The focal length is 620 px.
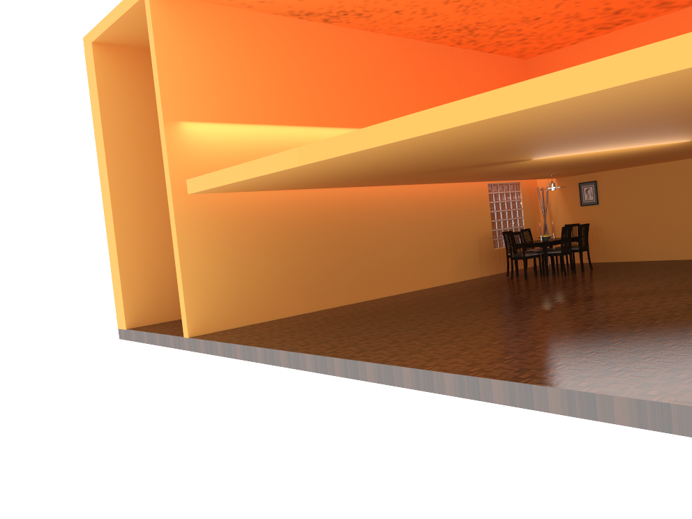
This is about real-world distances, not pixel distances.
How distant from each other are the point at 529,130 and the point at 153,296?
21.5 feet

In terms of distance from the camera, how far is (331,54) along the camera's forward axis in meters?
9.23

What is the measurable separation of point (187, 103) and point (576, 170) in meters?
6.49

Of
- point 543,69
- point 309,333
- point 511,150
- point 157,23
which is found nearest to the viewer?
point 511,150

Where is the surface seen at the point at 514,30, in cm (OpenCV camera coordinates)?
(286, -389, 1049)

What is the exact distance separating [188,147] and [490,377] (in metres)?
5.04

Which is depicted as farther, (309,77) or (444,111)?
(309,77)

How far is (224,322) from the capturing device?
7917mm

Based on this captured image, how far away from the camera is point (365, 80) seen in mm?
9668

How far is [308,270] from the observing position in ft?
28.9

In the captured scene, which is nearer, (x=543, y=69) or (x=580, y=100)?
(x=580, y=100)

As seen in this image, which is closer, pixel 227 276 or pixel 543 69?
pixel 227 276

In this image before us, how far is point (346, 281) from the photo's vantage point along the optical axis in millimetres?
9267

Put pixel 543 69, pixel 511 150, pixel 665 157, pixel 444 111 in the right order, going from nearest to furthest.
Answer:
pixel 444 111 → pixel 511 150 → pixel 665 157 → pixel 543 69

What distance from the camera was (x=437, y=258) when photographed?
34.8 ft

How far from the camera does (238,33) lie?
8.20 metres

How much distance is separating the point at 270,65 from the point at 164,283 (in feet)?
12.0

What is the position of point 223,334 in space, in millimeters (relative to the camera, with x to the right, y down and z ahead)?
(-1494, 916, 7557)

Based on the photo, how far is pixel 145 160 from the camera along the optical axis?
30.9ft

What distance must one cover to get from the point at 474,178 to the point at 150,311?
214 inches

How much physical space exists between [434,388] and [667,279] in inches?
209

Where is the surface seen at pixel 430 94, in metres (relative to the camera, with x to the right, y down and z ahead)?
(1.45, -2.84, 10.64)

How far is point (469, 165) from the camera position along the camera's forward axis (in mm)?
7304
